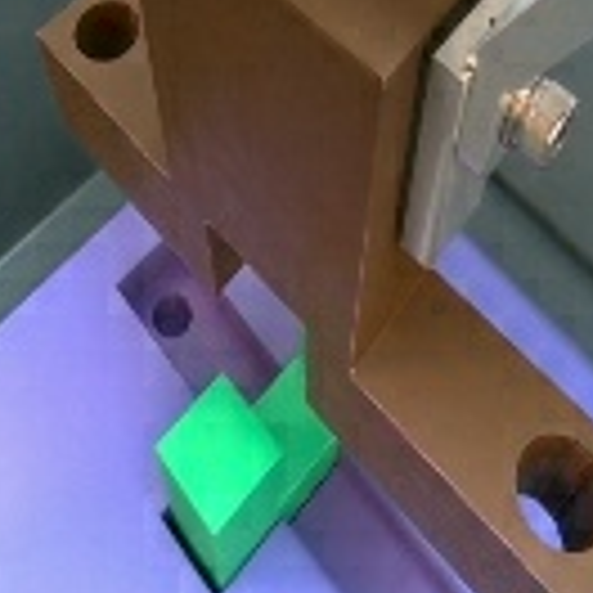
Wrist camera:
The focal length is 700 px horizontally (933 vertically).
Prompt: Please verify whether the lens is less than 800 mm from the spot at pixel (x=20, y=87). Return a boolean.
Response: true

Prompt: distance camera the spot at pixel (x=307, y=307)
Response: Close to 15.9 cm.

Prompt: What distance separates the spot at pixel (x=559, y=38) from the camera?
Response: Close to 10.0 cm.

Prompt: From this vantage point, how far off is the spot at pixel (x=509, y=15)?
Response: 10.1 cm or so.

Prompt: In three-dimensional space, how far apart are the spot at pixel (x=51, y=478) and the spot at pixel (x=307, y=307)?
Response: 16.6 cm or so.

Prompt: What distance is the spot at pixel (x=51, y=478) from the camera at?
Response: Somewhere near 28.0 cm.

